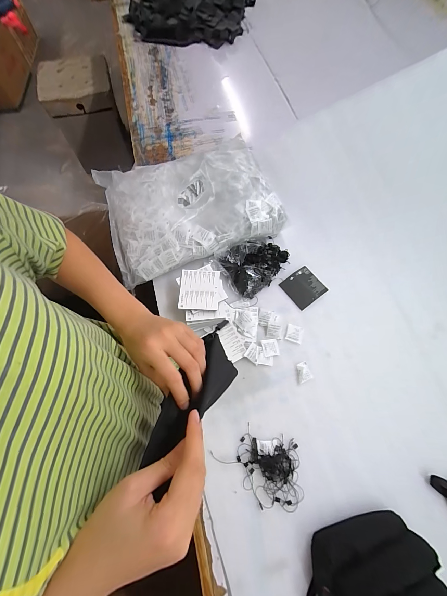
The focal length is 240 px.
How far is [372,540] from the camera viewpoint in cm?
41.3

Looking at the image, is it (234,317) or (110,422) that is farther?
(234,317)

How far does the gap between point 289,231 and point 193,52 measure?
3.762 feet

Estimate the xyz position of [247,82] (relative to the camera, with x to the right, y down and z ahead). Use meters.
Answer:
(0.109, -0.964, 1.086)

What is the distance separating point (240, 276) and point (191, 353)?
1.197 ft

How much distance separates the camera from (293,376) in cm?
55.2

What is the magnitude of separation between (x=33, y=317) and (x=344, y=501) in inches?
23.59

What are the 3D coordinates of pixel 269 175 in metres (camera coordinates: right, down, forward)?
(0.172, -0.464, 0.915)

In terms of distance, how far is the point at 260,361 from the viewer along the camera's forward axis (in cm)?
55.7

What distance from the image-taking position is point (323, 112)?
2.438 ft

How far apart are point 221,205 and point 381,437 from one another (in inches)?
25.95

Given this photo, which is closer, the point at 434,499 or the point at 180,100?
the point at 434,499

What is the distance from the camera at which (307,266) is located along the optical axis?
2.194 feet

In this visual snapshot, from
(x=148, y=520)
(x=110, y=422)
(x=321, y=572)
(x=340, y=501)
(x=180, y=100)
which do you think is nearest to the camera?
(x=148, y=520)

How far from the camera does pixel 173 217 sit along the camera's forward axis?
60.6cm

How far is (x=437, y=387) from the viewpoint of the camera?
56.4 cm

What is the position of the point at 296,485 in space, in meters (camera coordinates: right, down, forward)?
(0.140, 0.362, 0.469)

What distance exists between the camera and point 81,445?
20.4 centimetres

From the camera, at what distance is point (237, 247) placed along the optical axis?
615 mm

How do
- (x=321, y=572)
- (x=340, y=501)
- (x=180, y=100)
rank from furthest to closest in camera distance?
(x=180, y=100), (x=340, y=501), (x=321, y=572)

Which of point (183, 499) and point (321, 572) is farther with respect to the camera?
point (321, 572)

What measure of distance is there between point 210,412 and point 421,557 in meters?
0.409

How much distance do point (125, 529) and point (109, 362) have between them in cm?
13.3
